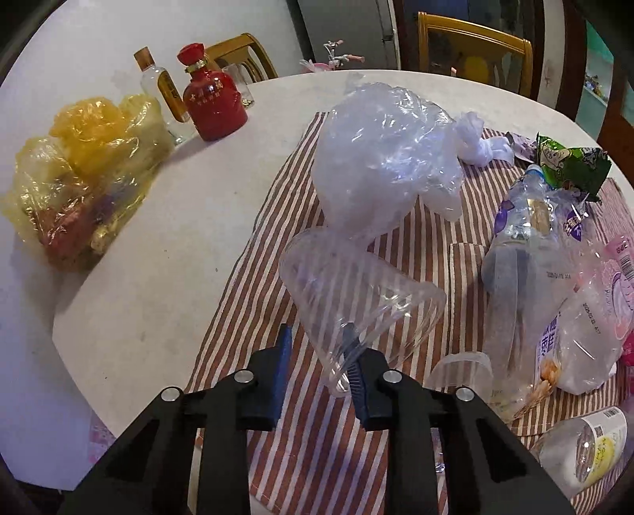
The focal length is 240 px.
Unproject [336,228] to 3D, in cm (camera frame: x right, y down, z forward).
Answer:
(1.3, -2.6, 15.8)

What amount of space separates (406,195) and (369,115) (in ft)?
0.173

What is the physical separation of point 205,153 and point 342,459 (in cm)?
44.6

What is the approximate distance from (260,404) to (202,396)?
0.022m

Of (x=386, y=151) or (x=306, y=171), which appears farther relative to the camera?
(x=306, y=171)

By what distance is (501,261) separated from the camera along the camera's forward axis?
0.108 m

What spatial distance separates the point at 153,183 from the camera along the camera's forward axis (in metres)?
0.357

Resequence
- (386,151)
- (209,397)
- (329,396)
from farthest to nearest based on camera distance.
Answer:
(329,396), (386,151), (209,397)

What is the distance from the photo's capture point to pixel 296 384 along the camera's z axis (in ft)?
0.494

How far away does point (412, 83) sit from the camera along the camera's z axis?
386 mm

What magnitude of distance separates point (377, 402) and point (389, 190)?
107 millimetres

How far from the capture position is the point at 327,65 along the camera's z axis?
1042 mm

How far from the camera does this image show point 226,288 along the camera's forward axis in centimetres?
20.1

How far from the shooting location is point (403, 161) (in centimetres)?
12.2

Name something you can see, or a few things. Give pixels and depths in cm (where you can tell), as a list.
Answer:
- yellow bag (79, 166)
- round white table (139, 277): 23.7 cm
- clear bottle (159, 83)
- crumpled clear plastic bag (384, 159)
- red liquor bottle (212, 103): 31.6 cm
- clear plastic cup (357, 301)

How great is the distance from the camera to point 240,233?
0.763ft

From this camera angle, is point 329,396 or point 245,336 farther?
point 245,336

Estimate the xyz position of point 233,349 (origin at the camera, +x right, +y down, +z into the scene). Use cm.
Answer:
(-6.3, 6.3, 17.2)
